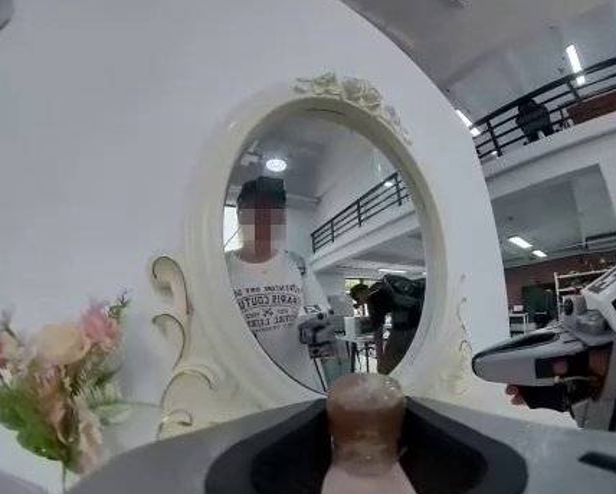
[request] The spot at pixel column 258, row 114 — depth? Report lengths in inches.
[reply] Estimated at 13.4 inches.
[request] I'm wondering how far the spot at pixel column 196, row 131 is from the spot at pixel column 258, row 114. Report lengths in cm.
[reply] It's about 9.8 centimetres.
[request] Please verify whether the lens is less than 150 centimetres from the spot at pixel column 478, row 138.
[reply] no
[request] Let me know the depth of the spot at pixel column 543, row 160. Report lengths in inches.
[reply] The spot at pixel column 543, row 160 sits about 66.4 inches away.
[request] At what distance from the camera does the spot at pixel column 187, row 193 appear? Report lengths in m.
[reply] Looks like 0.275 metres.
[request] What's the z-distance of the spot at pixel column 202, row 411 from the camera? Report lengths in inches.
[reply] It's roughly 8.2 inches from the lens.
